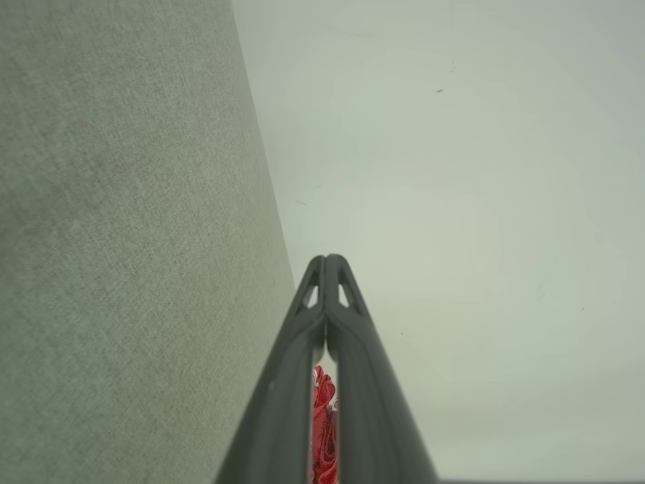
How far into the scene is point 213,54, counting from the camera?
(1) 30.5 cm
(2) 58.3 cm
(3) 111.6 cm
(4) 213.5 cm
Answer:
(1)
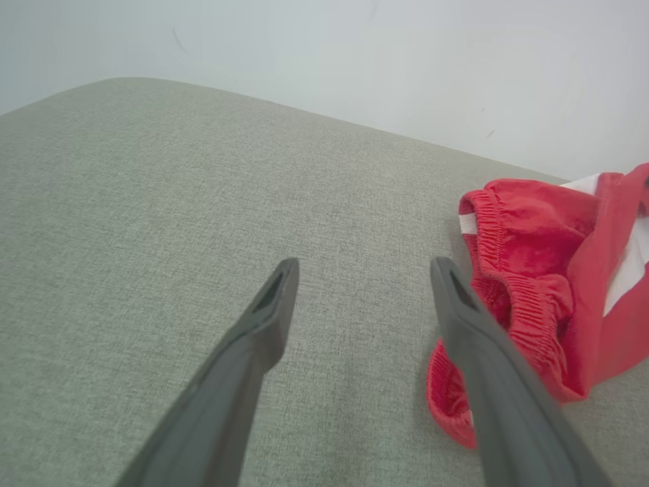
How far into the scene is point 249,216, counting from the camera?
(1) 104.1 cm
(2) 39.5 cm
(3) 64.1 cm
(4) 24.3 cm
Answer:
(4)
